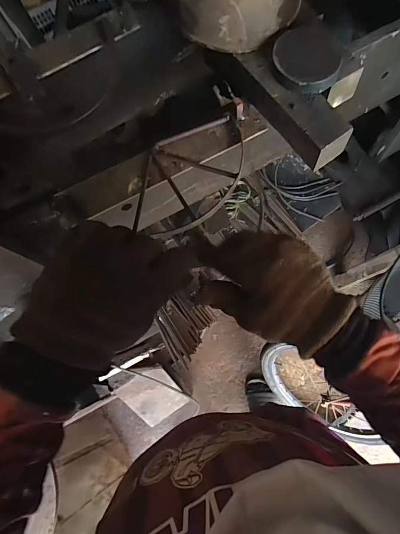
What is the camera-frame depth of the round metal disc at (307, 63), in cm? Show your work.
Opposite edges: (272, 59), (342, 59)
Physical span parallel to the image plane ~ 8.3 cm
Span in the image = 342 - 272 = 70 px
Focal length ~ 340 px
Distance = focal length * physical span / span in the image = 340 * 8.3 / 70 = 40.3 cm
